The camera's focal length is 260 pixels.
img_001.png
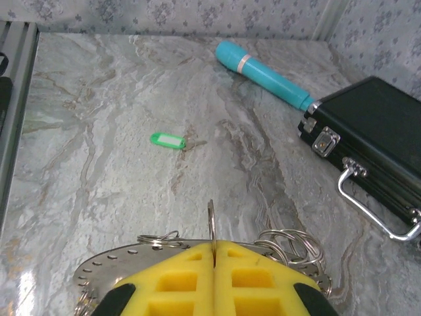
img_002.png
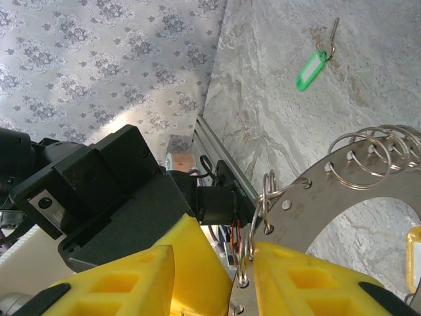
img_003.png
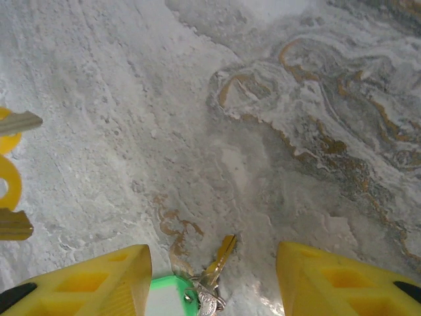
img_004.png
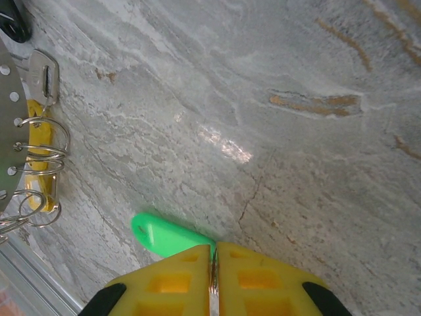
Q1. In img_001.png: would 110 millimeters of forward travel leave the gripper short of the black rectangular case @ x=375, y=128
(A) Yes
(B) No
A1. (A) Yes

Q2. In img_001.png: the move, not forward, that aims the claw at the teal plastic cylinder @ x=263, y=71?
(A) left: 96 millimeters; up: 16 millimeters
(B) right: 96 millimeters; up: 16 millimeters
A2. (B) right: 96 millimeters; up: 16 millimeters

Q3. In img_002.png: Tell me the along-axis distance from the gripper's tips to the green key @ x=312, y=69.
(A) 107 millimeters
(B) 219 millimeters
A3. (B) 219 millimeters

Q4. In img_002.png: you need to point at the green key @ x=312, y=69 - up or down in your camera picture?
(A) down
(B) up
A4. (B) up

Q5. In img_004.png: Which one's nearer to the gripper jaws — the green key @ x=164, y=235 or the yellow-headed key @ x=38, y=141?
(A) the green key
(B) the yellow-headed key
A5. (A) the green key

